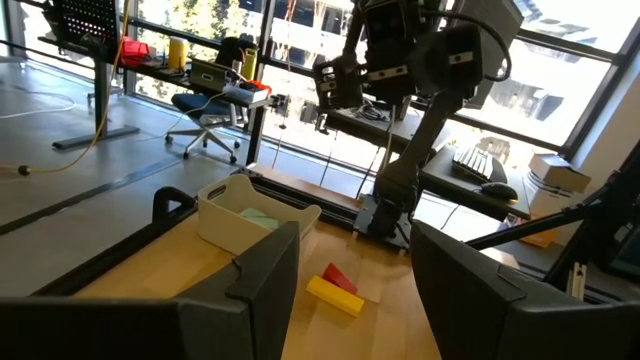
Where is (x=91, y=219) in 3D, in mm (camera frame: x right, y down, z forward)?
(-1348, 210, 1865)

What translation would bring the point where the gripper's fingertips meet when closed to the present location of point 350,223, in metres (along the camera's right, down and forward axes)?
(0.052, 0.071, 0.624)

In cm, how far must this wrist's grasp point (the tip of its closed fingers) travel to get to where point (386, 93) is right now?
36.2

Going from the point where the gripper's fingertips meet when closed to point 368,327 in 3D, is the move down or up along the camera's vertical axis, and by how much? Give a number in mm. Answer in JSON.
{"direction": "down", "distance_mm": 202}

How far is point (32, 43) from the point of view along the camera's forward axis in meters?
3.593

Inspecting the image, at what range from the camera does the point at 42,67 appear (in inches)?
148.75

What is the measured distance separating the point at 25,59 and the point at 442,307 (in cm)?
523.2

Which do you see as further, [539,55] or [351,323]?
[539,55]

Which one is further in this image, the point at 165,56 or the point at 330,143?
the point at 330,143

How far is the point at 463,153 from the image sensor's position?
1306 millimetres

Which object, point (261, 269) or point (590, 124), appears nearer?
point (261, 269)

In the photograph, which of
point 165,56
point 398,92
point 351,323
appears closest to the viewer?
point 398,92

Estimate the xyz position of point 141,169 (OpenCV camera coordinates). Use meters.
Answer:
(-1.440, -0.111, 2.551)

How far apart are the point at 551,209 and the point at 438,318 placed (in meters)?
3.552

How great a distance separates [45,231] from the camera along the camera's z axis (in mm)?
1691

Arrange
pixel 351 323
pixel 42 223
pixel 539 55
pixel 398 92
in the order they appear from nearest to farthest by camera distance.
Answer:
pixel 398 92 → pixel 351 323 → pixel 42 223 → pixel 539 55

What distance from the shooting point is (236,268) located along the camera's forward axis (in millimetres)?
72

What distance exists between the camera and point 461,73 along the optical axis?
1.312 ft

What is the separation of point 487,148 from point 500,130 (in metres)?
0.213

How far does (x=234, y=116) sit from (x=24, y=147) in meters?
1.572

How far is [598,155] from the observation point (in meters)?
2.798

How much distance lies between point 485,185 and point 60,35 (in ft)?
8.768

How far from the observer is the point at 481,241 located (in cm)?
67.0

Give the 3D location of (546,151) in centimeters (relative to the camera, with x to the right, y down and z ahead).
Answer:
(224.8, -32.2, 322.1)

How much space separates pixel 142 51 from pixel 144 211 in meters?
1.110

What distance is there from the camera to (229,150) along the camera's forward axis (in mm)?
3136

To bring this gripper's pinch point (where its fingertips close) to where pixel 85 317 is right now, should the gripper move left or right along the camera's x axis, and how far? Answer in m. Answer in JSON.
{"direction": "left", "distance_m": 0.036}
